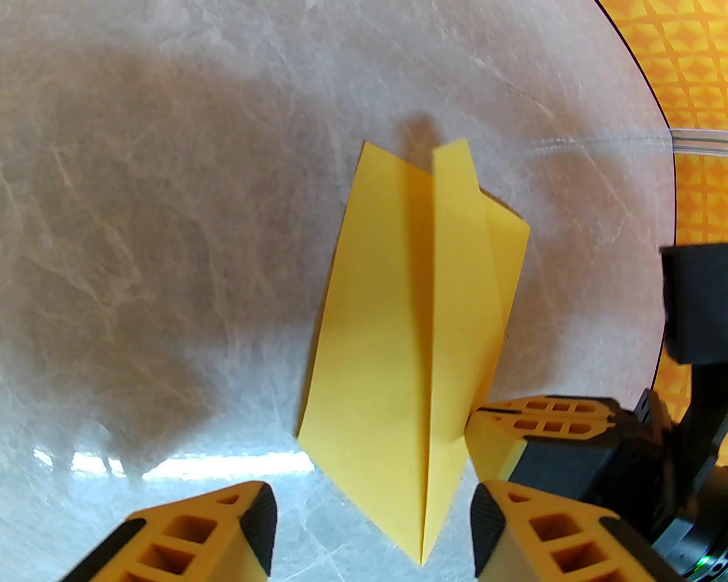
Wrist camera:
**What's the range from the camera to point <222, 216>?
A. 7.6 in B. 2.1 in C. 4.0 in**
C. 4.0 in

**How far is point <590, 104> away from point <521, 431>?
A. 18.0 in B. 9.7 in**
B. 9.7 in

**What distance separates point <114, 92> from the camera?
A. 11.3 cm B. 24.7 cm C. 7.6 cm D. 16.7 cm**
C. 7.6 cm

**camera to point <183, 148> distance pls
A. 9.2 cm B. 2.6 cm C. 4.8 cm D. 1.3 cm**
A. 9.2 cm

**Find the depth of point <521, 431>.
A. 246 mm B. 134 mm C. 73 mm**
B. 134 mm

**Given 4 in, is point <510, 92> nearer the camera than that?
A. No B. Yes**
A. No

